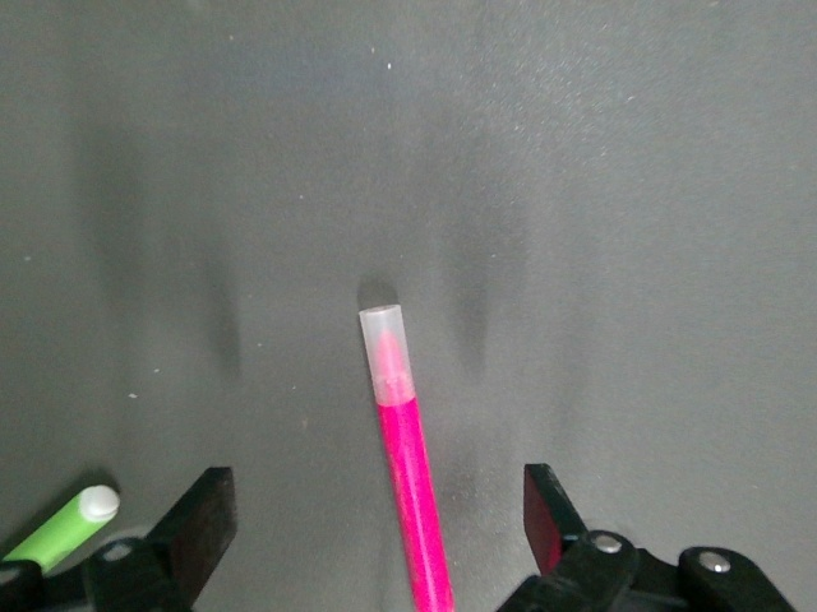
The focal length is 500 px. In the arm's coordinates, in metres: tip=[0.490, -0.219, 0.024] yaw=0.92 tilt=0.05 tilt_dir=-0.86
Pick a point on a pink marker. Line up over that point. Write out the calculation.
Pink marker: pixel (409, 473)
Where the gripper would land: (386, 464)
Offset right in the image: about 0.008 m
Offset up in the image: about -0.003 m
Image right, in the arm's axes = (cos(yaw), sin(yaw)) = (cos(0.92), sin(0.92)) = (0.606, 0.796)
Image up, in the arm's axes = (-sin(yaw), cos(yaw)) = (-0.796, 0.606)
Move = offset right * image right + offset up * image up = 0.008 * (0.606, 0.796) + (-0.003) * (-0.796, 0.606) = (0.007, 0.005) m
New position = tip + move = (0.490, -0.219) + (0.007, 0.005) = (0.497, -0.214) m
Length of the move = sqrt(0.007^2 + 0.005^2) = 0.009 m
Lined up already (within 0.02 m)? 0.009 < 0.02, so yes
